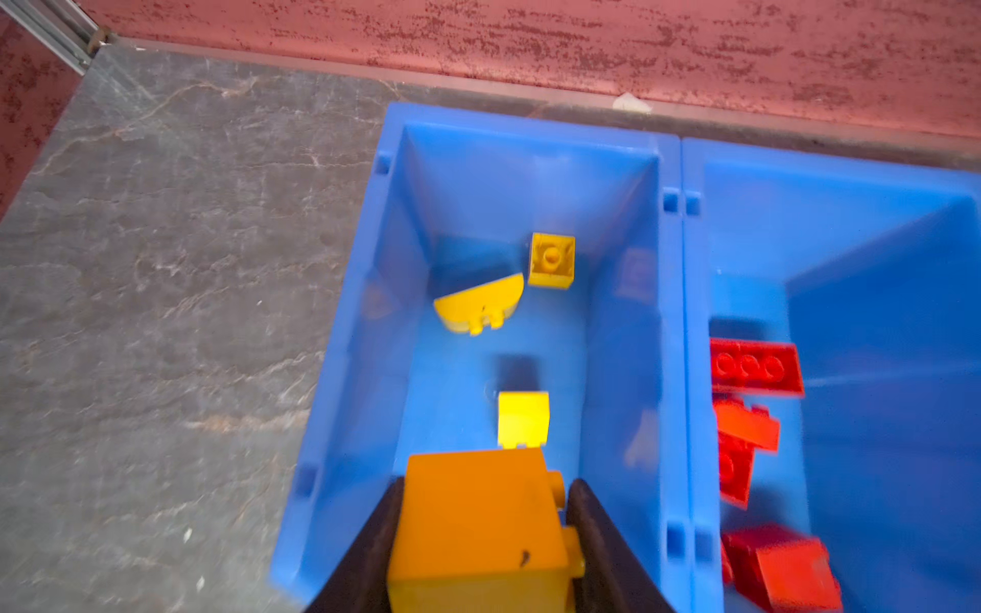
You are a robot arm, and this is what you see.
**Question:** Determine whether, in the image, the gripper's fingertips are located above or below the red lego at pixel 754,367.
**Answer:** Below.

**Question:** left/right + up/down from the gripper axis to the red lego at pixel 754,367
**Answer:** Right 7.2 in / down 2.0 in.

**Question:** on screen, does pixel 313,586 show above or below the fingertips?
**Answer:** Below.

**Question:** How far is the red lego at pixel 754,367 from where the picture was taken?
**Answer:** 9.1 in.

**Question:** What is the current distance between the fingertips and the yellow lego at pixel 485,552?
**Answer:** 0.8 in.

